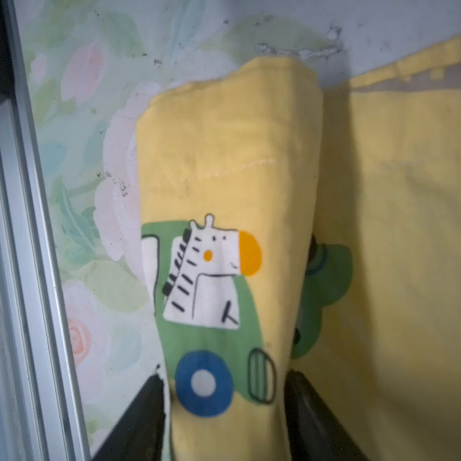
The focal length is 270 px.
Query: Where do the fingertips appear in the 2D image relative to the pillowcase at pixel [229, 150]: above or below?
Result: Below
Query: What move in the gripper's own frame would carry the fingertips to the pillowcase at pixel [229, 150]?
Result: Right: 0 centimetres, up: 7 centimetres and forward: 3 centimetres
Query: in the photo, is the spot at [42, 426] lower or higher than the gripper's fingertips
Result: Lower
